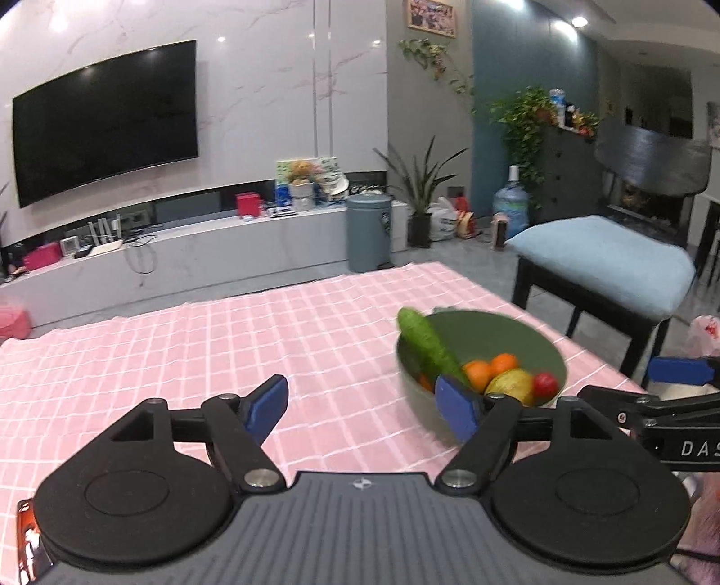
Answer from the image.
The z-distance from the camera to the spot at pixel (190, 125) is 1.45 m.
The distance between the lens and the spot at pixel (407, 83) is 1.92 m.
The depth of the spot at pixel (317, 180) is 1.91 m.
From the viewpoint of this photo, the spot at pixel (376, 29) is 1.67 m away.
The real-world distance between the spot at pixel (125, 189) and the spot at pixel (376, 29) is approximately 1.85 m.
By my estimate, the spot at pixel (462, 84) is 2.05 m from the camera.
